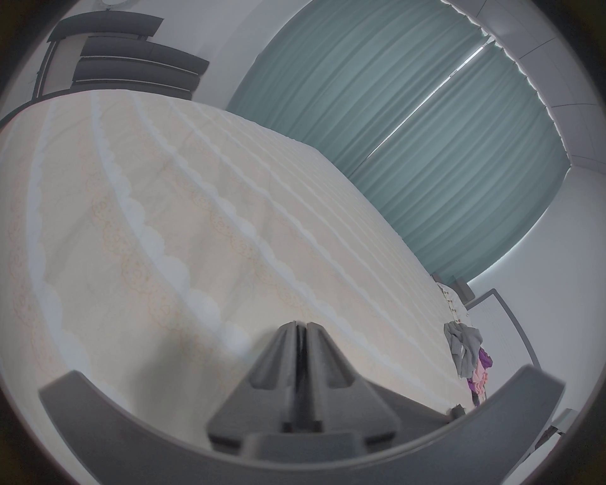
From where this photo was taken, how far away is point column 286, row 227? (Unit: mm) Format: JSON -> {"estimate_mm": 202}
From where this photo was taken, how far away is point column 166, row 214? (Unit: mm) Format: JSON -> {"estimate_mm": 105}
From where this photo was taken, how far away is point column 275, row 114? (Unit: mm) Format: JSON -> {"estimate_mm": 1413}
From where this photo was taken, how far away is point column 211, row 132? (Unit: mm) Format: JSON -> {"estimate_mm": 237}
From where this photo was taken, how far away is point column 396, row 301? (Unit: mm) Format: JSON -> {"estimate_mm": 288}
From where this photo was taken, how far away is point column 184, row 219? (Unit: mm) Format: JSON -> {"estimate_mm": 114}
